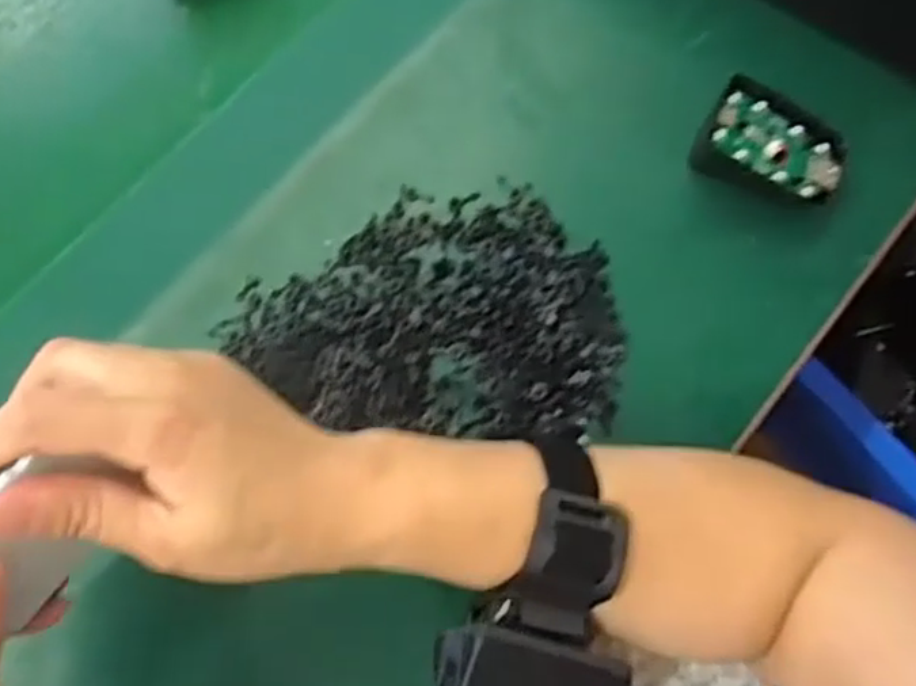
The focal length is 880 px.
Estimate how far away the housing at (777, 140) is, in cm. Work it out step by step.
Edges: (707, 118), (840, 187)
Real size ≈ 7.3 cm
Size in the image = √((840 − 707)² + (187 − 118)²) = 150 px
Depth = focal length × real size / size in the image = 880 × 7.3 / 150 = 42.8 cm
